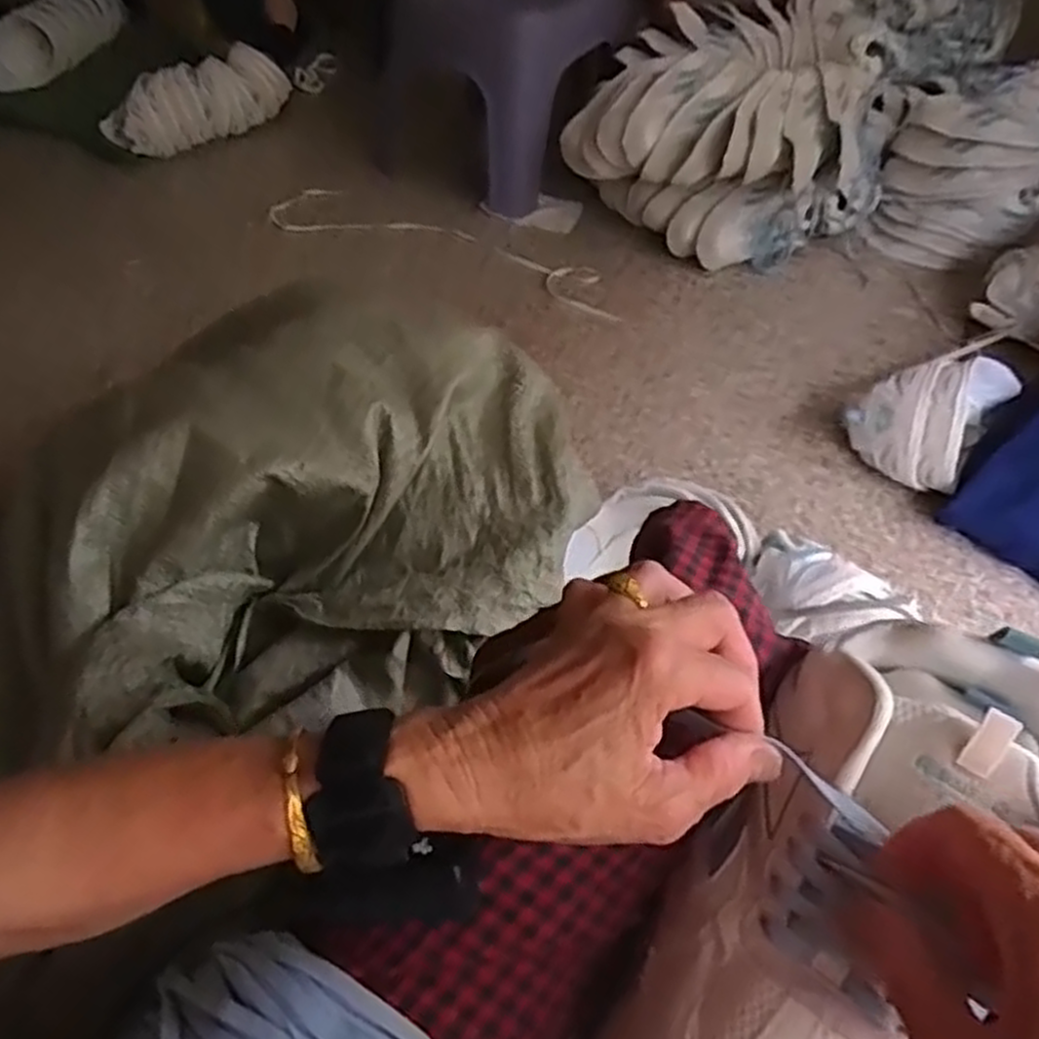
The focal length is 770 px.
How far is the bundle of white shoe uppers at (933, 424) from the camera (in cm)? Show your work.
Endpoints: (980, 353), (894, 481)
Physical span ~ 20.4 cm
Span in pixels = sqrt((980 - 894)**2 + (481 - 353)**2) = 154 px
Distance = focal length * physical span / span in pixels = 770 * 20.4 / 154 = 102.0 cm
